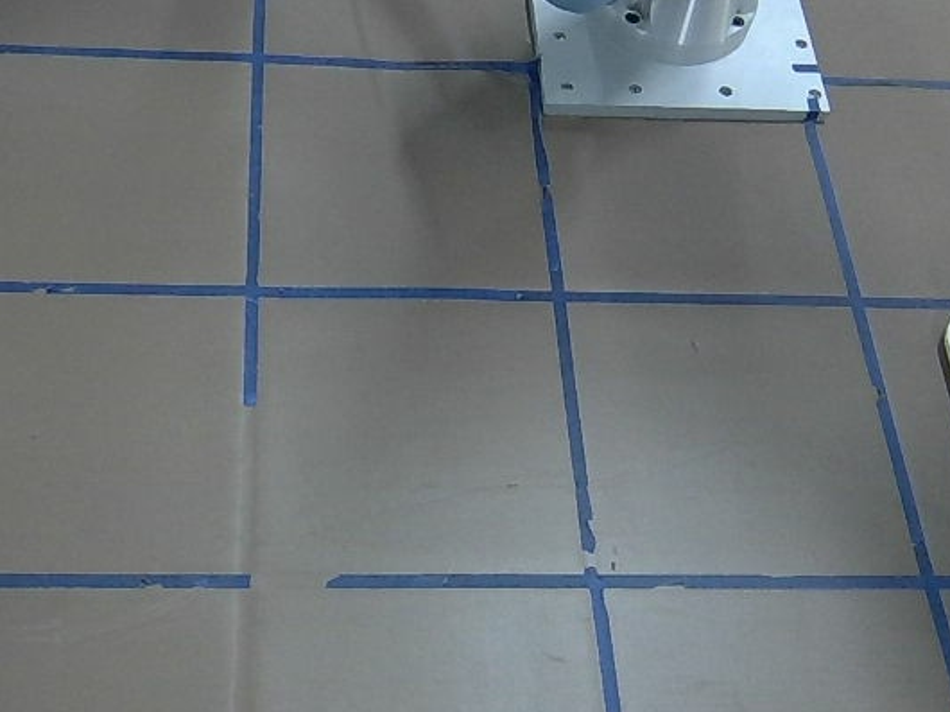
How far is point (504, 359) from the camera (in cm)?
95.1
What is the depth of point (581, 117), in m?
1.080
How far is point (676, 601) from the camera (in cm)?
86.3
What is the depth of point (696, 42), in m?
1.082
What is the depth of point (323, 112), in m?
1.068
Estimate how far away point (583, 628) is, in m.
0.845
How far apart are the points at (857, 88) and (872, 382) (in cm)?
30.6
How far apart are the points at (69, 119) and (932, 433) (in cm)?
72.9
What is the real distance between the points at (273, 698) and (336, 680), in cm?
4.3
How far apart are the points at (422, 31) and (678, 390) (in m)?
0.402
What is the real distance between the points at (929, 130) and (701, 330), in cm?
31.6
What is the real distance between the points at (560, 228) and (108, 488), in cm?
41.9
